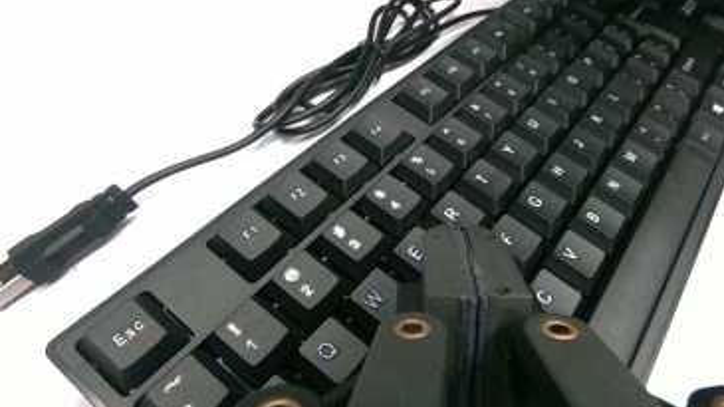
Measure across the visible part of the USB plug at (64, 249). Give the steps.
True span: about 1.2 cm
Endpoints: (50, 227), (72, 262)
Apparent span = sqrt((72 - 50)^2 + (262 - 227)^2) = 41 px
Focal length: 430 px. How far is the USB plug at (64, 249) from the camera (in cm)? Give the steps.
Distance from the camera = focal length * true span / apparent span = 430 * 1.2 / 41 = 12.6 cm
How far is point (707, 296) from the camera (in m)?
0.157
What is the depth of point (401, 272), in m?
0.127
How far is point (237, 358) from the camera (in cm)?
10.6
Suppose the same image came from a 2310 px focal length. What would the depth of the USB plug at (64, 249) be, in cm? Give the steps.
Distance from the camera = focal length * true span / apparent span = 2310 * 1.2 / 41 = 67.6 cm
